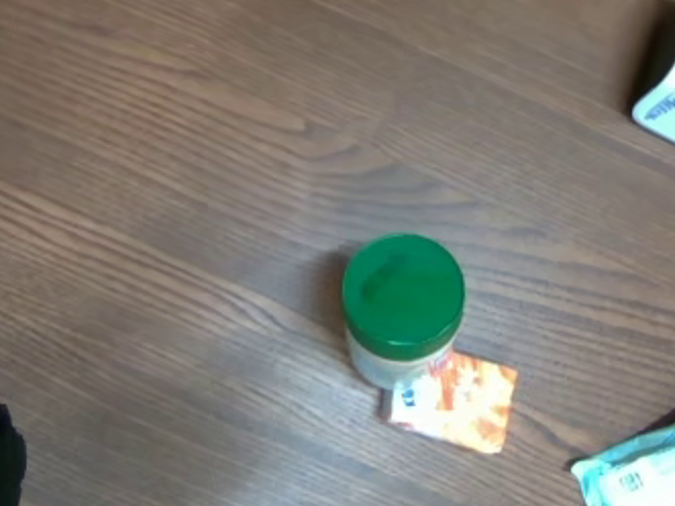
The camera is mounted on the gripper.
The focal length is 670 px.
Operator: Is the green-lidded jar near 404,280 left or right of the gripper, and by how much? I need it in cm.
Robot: right 3.5 centimetres
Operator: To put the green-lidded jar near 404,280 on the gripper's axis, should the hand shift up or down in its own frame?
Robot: down
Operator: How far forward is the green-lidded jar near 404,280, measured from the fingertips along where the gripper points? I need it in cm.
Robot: 23.1 centimetres
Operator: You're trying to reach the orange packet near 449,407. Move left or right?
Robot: right
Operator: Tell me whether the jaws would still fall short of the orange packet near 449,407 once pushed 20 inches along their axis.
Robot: nope
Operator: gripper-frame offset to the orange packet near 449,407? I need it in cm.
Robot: right 6.7 centimetres, down 21.5 centimetres, forward 23.9 centimetres
